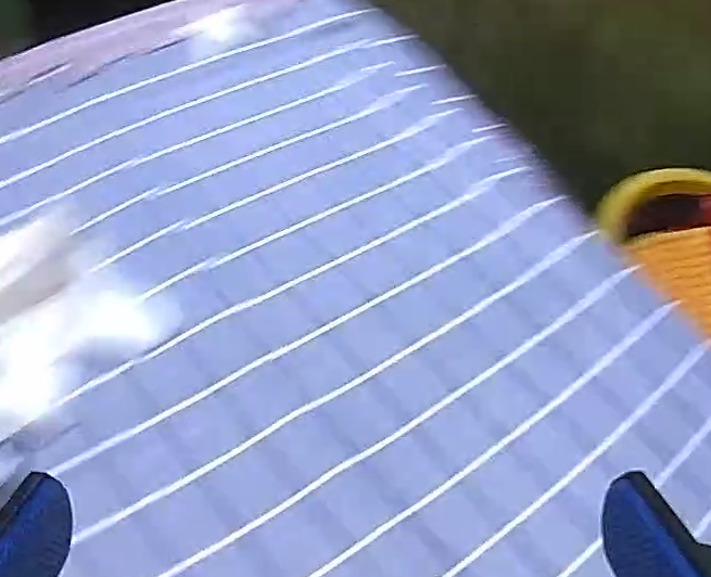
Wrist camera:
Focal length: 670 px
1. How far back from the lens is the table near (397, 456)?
23.7 cm.
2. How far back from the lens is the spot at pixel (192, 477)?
22.2 cm.
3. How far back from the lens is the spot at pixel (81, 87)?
33.2 cm.
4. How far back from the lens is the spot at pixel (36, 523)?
9.4 cm.
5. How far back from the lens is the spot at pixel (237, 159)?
32.5 cm.
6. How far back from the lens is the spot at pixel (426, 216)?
31.4 cm.
